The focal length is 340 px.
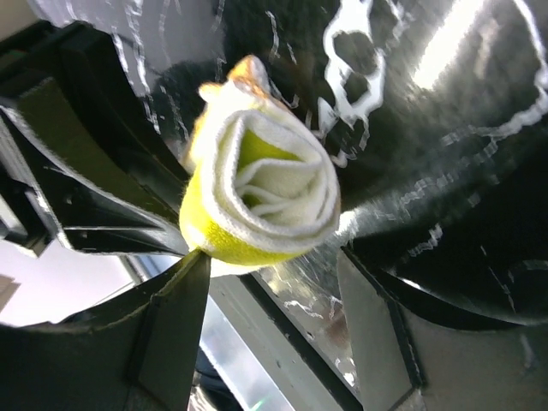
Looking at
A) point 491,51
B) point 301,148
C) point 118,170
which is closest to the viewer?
point 491,51

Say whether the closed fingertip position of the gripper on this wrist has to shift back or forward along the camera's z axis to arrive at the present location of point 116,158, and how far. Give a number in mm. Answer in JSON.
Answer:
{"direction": "forward", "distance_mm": 23}

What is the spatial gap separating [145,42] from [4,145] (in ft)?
0.374

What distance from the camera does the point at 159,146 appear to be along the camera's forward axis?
17.6 centimetres

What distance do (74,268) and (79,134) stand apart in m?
2.218

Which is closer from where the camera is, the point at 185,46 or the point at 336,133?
the point at 336,133

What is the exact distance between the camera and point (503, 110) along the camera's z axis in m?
0.076

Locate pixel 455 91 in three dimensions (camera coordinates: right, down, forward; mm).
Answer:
(44, -29, 81)

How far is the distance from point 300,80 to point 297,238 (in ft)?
0.186

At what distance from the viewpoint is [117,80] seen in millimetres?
155

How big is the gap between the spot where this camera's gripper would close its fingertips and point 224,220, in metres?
0.047

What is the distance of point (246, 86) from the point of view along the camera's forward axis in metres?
0.125

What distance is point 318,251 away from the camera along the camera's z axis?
0.548 feet

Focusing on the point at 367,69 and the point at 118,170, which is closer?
the point at 367,69

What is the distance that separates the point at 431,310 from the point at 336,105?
0.070m

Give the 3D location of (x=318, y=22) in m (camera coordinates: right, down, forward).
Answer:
(0.013, -0.058, 0.103)

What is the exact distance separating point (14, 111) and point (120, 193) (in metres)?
0.050

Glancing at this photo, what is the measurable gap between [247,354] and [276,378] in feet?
0.223

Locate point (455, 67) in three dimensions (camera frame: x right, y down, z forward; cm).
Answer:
(4.2, -3.4, 7.9)

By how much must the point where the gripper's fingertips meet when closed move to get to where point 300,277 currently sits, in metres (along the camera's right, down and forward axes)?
(0.016, 0.021, 0.049)

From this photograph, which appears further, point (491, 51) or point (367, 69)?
point (367, 69)

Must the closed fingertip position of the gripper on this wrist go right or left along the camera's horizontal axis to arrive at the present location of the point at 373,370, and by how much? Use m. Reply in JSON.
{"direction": "right", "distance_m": 0.030}

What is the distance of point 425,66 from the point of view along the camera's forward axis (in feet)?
0.276

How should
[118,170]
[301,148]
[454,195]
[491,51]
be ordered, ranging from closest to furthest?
1. [491,51]
2. [454,195]
3. [301,148]
4. [118,170]

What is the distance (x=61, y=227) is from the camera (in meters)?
0.166

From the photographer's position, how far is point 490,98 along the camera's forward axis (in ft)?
0.251

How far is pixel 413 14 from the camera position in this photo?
0.264 feet
